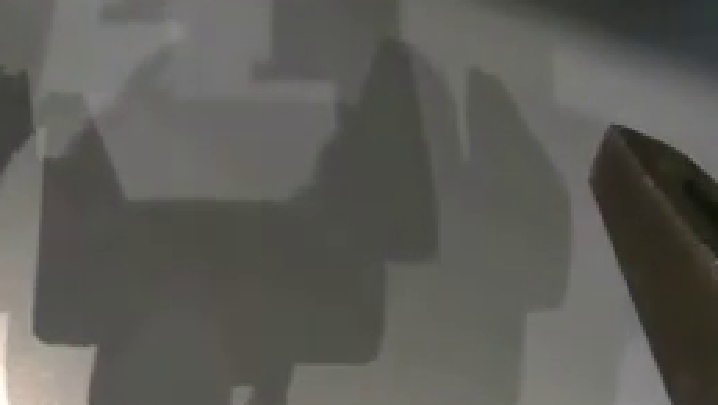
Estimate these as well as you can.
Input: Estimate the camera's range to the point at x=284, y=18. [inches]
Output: Somewhere near 8.4 in.
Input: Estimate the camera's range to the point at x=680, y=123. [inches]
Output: Somewhere near 9.1 in.
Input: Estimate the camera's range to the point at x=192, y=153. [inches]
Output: Somewhere near 8.1 in.
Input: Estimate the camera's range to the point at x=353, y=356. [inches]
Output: Somewhere near 8.3 in.
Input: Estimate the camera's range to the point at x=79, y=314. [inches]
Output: Somewhere near 7.7 in.
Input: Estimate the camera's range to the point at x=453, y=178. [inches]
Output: Somewhere near 8.7 in.
